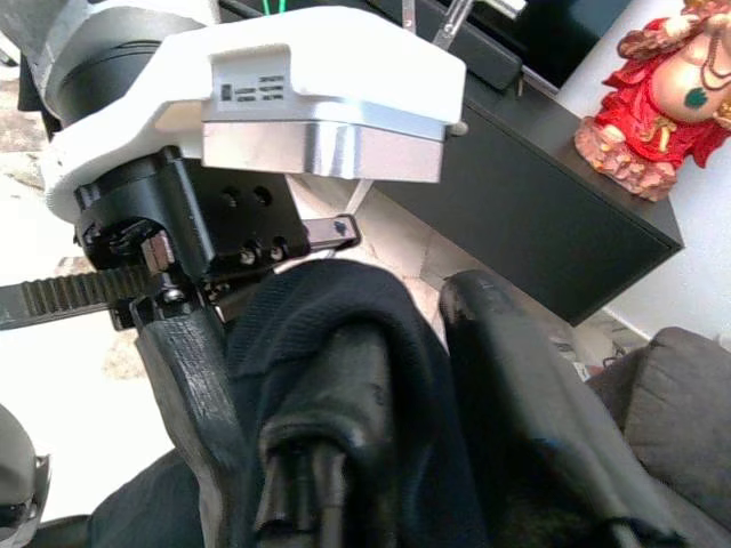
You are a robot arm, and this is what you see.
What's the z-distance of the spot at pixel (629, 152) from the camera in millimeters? The camera is separated from the spot at pixel (629, 152) by 1062 mm.
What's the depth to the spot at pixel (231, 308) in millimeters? Along the camera's viewing axis, the spot at pixel (231, 308) is 118 mm out.
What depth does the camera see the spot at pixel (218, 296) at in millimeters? The spot at pixel (218, 296) is at a depth of 115 mm.
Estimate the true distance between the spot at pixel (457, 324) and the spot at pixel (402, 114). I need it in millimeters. The vector from the spot at pixel (457, 324) to the spot at pixel (402, 114) has a length of 38 mm.
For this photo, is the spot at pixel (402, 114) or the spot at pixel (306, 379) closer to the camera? Out of the spot at pixel (402, 114) and the spot at pixel (306, 379), closest to the camera is the spot at pixel (306, 379).
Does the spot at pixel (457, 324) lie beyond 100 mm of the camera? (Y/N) N
